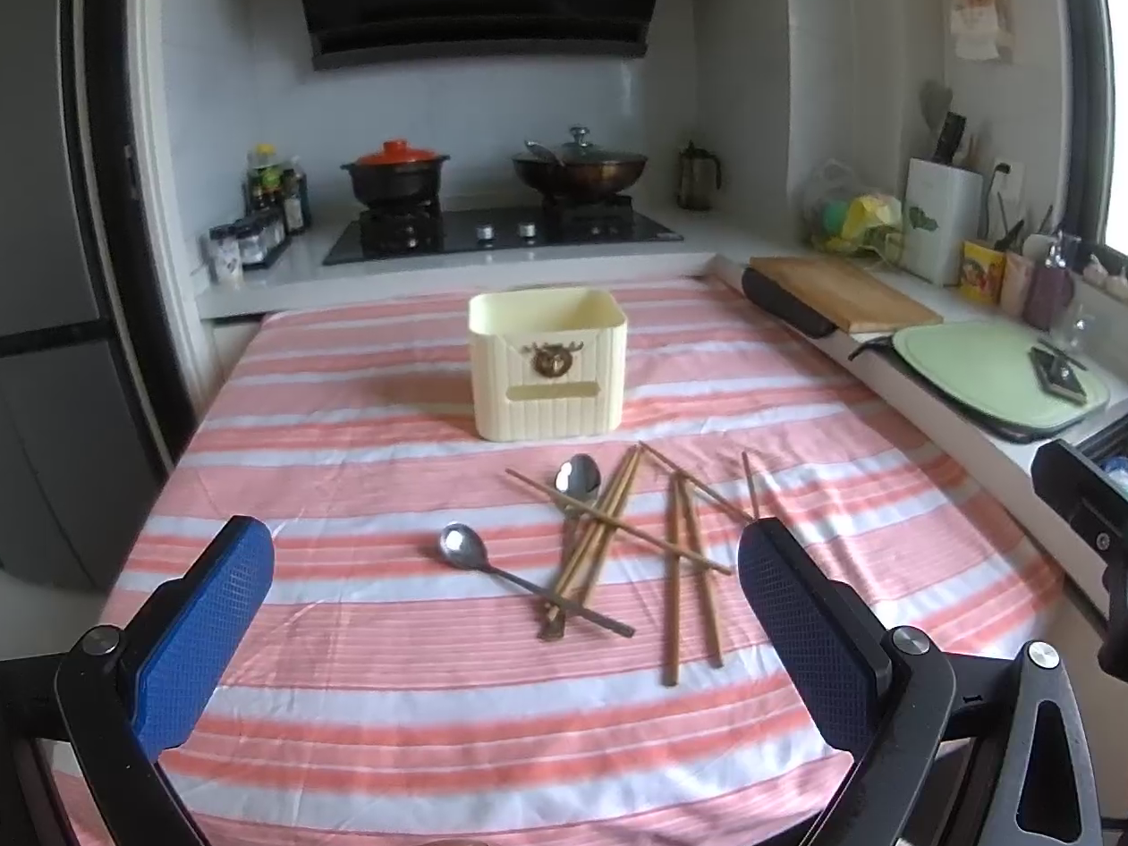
Would a ruler show the cream utensil holder near 546,351 as wider than 3 in?
yes
What's the depth of the spoon near 462,548 in this frame?
The spoon near 462,548 sits about 17.1 in away.
How far off is the fridge near 39,411 from whoever took this picture?
It's roughly 36.2 in from the lens.
Distance between the cream utensil holder near 546,351 and the spoon near 462,548 please
Looks like 8.3 in.
